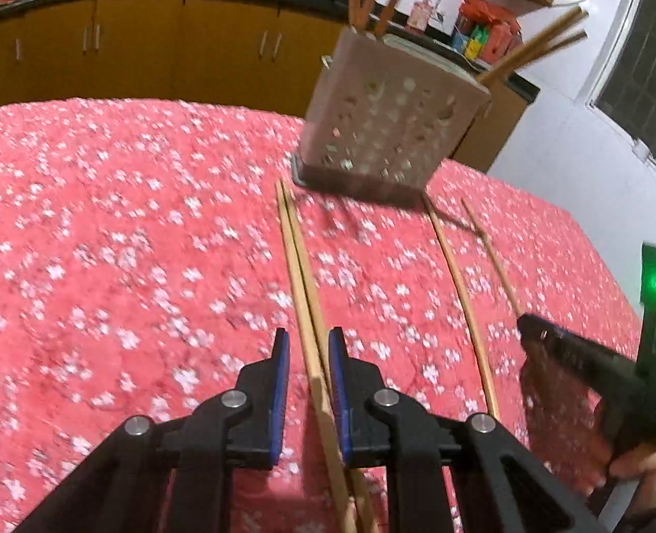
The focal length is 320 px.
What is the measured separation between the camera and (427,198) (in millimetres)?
345

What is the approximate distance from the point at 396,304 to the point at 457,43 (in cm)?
206.7

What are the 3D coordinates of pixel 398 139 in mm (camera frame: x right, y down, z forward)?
(61, -107, 250)

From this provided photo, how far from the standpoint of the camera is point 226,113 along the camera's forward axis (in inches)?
12.77

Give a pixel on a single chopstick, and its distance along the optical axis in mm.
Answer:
(457, 279), 261 mm

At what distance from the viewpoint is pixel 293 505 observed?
117 mm

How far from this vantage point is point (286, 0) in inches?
35.81

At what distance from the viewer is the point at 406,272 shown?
0.813 feet

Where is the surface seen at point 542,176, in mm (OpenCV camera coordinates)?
(1286, -521, 1523)

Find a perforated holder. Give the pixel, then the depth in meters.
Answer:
[392,129], 0.241 meters

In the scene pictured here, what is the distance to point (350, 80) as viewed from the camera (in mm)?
201

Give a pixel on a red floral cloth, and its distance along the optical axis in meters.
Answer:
[78,244], 0.160 meters

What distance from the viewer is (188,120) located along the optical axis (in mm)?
292

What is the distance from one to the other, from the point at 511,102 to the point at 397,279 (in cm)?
192.1

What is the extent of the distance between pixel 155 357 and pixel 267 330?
0.065m

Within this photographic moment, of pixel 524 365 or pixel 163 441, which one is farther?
pixel 524 365

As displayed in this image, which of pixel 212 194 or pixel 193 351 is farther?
pixel 212 194

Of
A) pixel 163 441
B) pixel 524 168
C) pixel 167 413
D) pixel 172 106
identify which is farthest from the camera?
pixel 524 168

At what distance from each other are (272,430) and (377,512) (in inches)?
4.29

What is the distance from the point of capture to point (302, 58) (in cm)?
113.6
